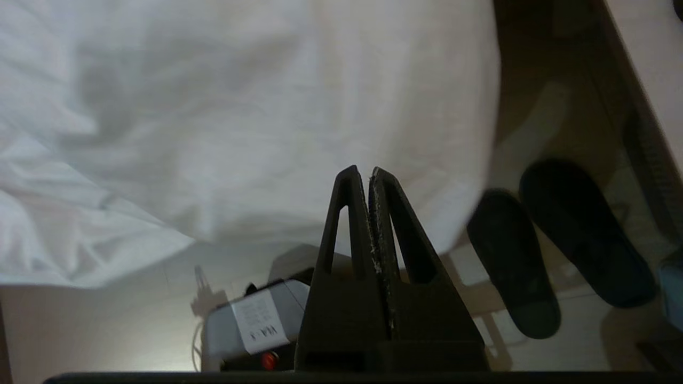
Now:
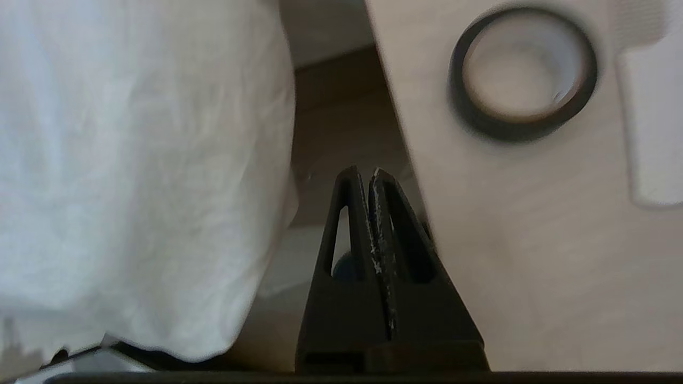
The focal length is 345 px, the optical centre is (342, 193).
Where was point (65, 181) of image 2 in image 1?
[363, 127]
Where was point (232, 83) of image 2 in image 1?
[477, 35]
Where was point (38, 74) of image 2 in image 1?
[360, 49]
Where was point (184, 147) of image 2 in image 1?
[444, 91]
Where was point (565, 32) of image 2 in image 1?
out of view
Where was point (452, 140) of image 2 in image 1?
out of view
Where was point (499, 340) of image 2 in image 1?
out of view
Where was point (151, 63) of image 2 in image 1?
[432, 28]
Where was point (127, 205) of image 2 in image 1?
[402, 141]
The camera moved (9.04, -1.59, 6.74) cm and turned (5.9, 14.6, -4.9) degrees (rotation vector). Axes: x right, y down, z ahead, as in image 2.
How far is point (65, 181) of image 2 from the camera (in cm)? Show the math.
Match in image 1: (363, 127)
Lens distortion: small
With the camera's turn undone = (363, 127) rotated by (-5.9, -14.6, 4.9) degrees = (279, 161)
Shift in x = 279 − 65 = 214 px
Pixels from centre = 279 − 342 = -63 px
Depth = (focal length × move right − pixels from centre × move ahead) ÷ shift = (345 × 9.04 − (-63) × 6.74) ÷ 214 = (3118.8 − (-424.62)) ÷ 214 = 3543.42 ÷ 214 = 16.6 cm
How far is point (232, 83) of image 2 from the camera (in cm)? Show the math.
Match in image 1: (477, 35)
Lens distortion: small
With the camera's turn undone = (477, 35) rotated by (-5.9, -14.6, 4.9) degrees = (390, 92)
Shift in x = 390 − 232 = 158 px
Pixels from centre = 390 − 342 = 48 px
Depth = (focal length × move right − pixels from centre × move ahead) ÷ shift = (345 × 9.04 − 48 × 6.74) ÷ 158 = (3118.8 − 323.52) ÷ 158 = 2795.28 ÷ 158 = 17.7 cm
